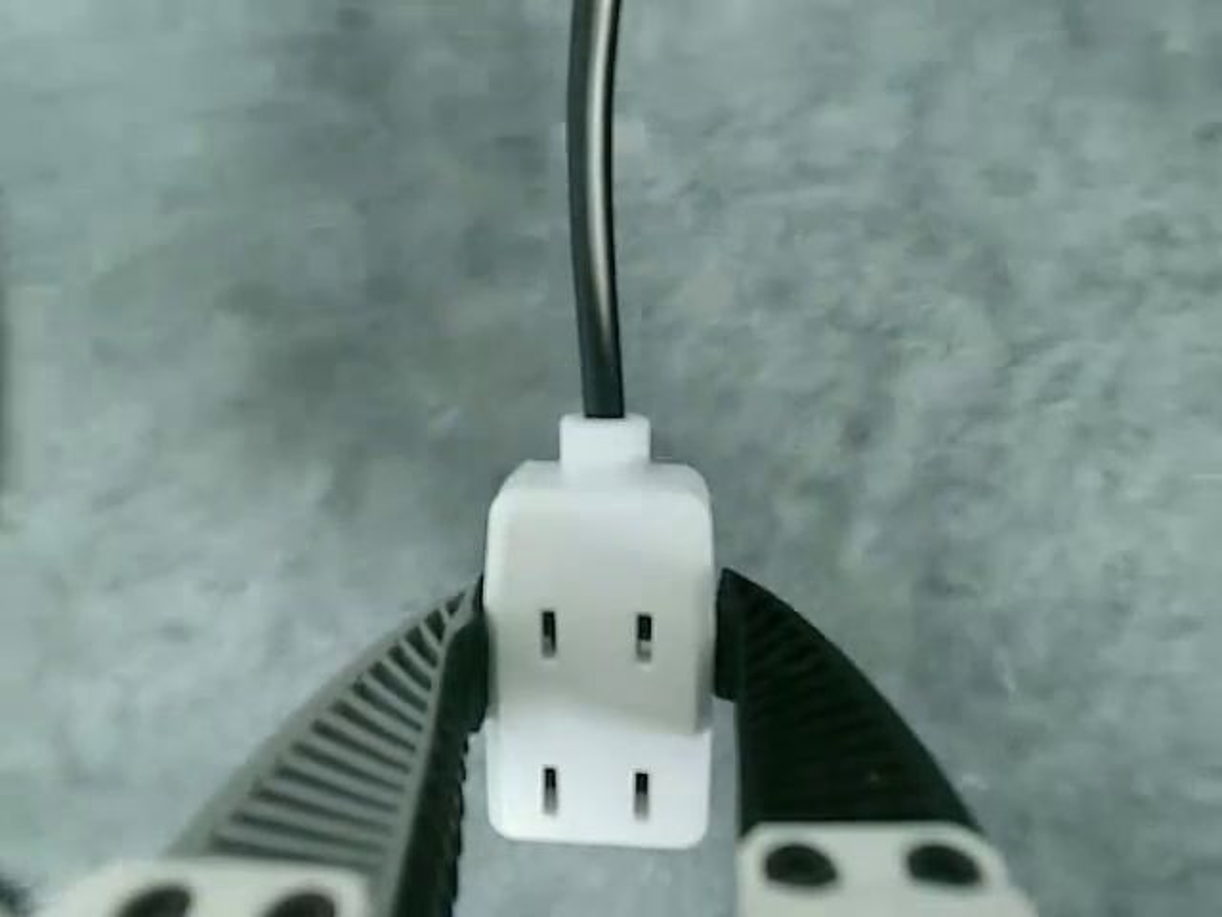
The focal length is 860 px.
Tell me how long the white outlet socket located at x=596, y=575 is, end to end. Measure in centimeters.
5.9
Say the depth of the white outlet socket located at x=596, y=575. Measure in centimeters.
11.3
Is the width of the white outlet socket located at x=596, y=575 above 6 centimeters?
no
